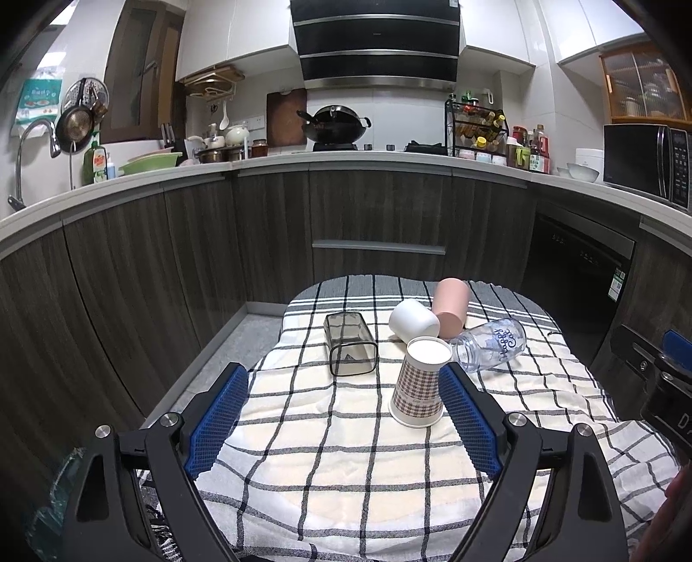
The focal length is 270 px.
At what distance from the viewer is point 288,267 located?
1.25 metres

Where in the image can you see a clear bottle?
(491, 345)

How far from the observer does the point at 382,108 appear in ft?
4.30

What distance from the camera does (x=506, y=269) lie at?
1.07 metres

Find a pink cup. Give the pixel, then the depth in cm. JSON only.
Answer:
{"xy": [451, 306], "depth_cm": 43.2}

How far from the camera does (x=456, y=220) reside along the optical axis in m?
1.02

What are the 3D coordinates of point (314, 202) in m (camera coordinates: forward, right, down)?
(1.092, -0.124, -0.387)

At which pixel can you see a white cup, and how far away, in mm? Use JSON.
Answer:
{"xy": [413, 321], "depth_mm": 400}

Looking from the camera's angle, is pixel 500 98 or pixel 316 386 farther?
pixel 500 98

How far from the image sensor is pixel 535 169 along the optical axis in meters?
0.87

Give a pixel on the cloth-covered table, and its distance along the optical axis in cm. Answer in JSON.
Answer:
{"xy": [346, 467], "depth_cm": 23.6}

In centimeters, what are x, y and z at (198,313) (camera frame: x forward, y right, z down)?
(96.8, -59.1, 8.3)

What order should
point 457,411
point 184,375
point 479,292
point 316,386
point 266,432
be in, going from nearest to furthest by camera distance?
point 457,411
point 266,432
point 316,386
point 479,292
point 184,375

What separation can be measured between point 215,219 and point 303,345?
856 mm

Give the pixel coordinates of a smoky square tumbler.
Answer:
(349,348)

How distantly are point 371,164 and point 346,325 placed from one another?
0.82 m

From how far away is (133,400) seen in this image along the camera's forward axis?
1.952ft

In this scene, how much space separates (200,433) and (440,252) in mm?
1157

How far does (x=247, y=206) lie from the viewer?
1.14 metres

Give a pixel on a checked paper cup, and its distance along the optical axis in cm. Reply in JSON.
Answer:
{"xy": [418, 387], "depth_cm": 26.6}

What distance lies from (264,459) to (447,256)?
107.4 centimetres

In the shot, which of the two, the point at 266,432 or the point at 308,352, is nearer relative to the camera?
the point at 266,432

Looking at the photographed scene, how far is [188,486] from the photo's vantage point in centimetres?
4.4
